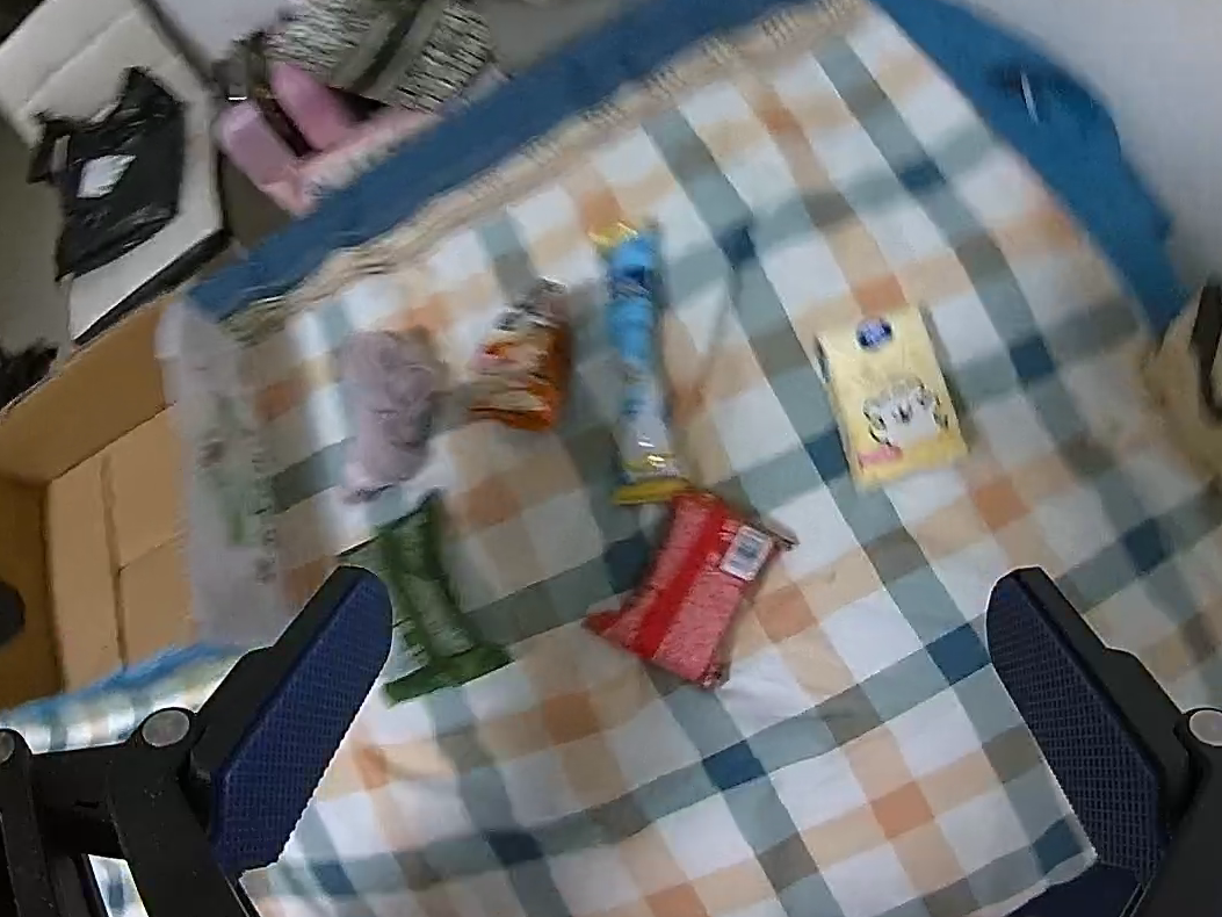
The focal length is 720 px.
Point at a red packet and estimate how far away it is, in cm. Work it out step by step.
Location: (678, 619)
Endpoints: (647, 660), (730, 509)
Size in the image = √((730 − 647)² + (660 − 509)²) = 172 px
Actual size ≈ 9.6 cm
Distance from the camera = focal length × actual size ÷ size in the image = 720 × 9.6 ÷ 172 = 40.2 cm
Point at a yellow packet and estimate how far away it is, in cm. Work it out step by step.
Location: (897, 419)
Endpoints: (867, 320), (912, 472)
Size in the image = √((912 − 867)² + (472 − 320)²) = 159 px
Actual size ≈ 9.0 cm
Distance from the camera = focal length × actual size ÷ size in the image = 720 × 9.0 ÷ 159 = 40.8 cm
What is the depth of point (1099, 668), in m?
0.077
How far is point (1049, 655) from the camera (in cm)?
8.7
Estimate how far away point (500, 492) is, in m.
0.426
